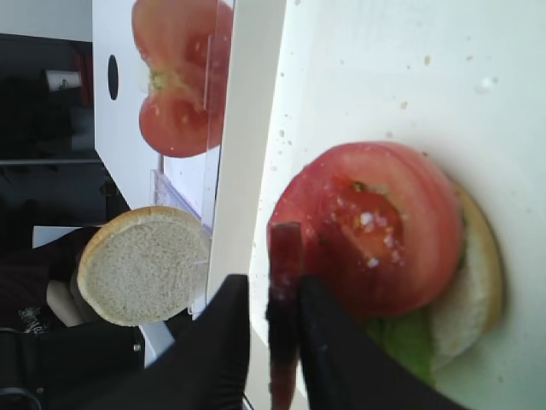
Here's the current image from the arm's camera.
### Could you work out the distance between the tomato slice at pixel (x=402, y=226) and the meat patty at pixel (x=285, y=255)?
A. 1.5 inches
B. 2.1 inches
A

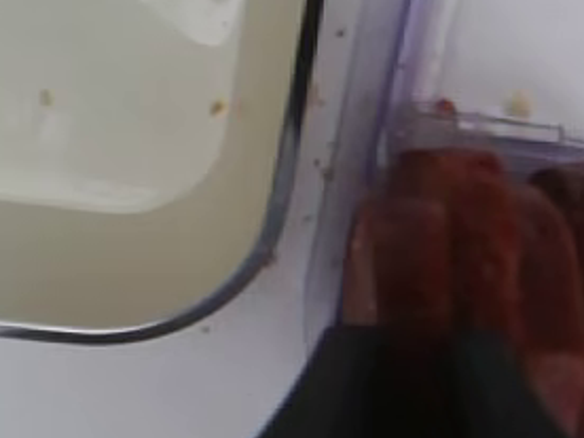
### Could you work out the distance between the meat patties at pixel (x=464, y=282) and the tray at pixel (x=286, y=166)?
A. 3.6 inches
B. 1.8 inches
B

